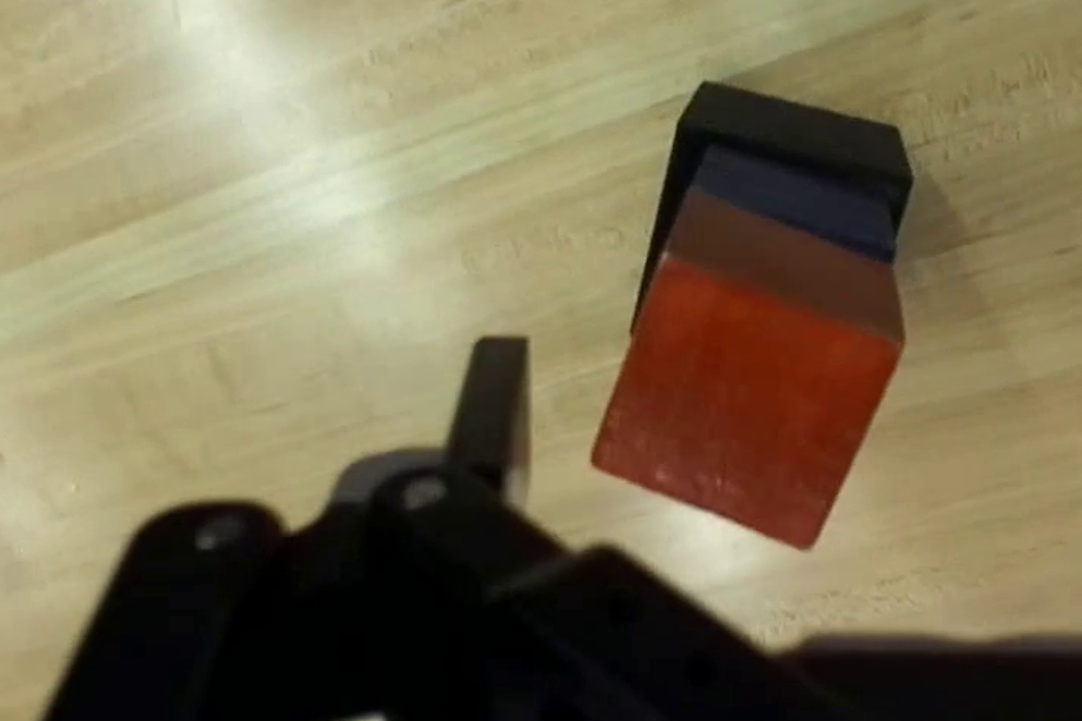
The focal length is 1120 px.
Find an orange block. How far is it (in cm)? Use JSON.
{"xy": [763, 353], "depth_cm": 21.4}
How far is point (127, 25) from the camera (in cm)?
40.6
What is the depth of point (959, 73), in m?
0.352
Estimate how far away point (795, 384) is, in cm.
21.4
